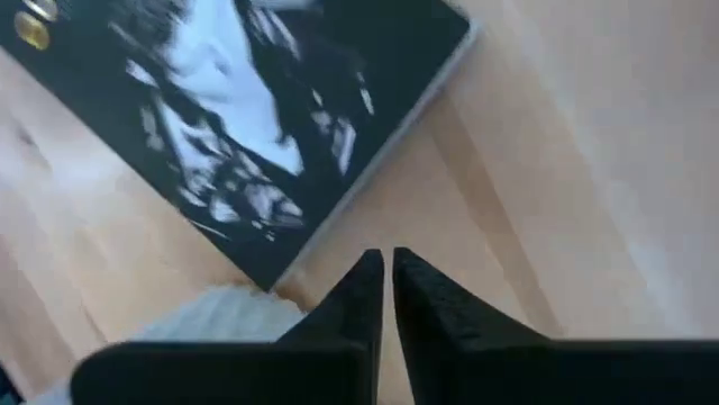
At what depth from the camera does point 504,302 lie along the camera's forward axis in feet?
0.501

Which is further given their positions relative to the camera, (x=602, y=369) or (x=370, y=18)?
(x=370, y=18)

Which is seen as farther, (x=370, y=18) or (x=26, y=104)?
(x=26, y=104)

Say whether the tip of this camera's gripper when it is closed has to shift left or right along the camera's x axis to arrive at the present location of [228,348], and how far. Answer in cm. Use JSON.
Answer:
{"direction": "left", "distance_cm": 2.3}

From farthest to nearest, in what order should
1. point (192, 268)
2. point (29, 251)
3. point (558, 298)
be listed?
point (29, 251) → point (192, 268) → point (558, 298)

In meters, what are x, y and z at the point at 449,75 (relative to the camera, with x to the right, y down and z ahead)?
(0.035, -0.048, 0.139)

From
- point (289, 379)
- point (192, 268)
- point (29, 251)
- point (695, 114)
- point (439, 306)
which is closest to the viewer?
point (289, 379)

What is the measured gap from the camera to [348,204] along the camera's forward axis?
0.545 feet

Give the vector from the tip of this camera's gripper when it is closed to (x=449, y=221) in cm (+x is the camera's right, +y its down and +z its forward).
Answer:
(2.8, -1.0, 4.3)

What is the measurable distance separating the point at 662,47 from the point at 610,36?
1.5 centimetres

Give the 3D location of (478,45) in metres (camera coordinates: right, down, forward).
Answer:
(0.044, -0.057, 0.133)

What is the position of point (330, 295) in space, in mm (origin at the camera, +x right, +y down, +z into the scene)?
(-6, 19, 74)

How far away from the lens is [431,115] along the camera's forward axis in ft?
0.474

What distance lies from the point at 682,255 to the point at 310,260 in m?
0.149

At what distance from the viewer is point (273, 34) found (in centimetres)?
13.7

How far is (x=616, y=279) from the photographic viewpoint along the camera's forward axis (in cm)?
13.7

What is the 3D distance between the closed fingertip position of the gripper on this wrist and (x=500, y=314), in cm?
4.6

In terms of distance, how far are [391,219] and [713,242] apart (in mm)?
114

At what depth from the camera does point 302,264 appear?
0.183 meters

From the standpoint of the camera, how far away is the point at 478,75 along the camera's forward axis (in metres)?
0.136

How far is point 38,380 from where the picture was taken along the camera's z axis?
302 mm

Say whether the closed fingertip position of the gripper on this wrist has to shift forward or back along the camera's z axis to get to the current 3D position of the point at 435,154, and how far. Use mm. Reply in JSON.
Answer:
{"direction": "forward", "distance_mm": 39}

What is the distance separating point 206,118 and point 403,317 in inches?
4.67

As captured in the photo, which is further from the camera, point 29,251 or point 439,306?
point 29,251

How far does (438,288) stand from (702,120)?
4.41 inches

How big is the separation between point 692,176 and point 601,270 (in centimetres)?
4.3

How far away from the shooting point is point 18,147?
0.235 meters
